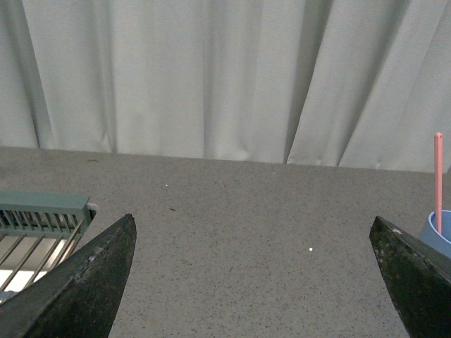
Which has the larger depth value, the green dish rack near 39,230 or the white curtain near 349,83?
white curtain

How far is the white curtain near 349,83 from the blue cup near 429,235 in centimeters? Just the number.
33.7

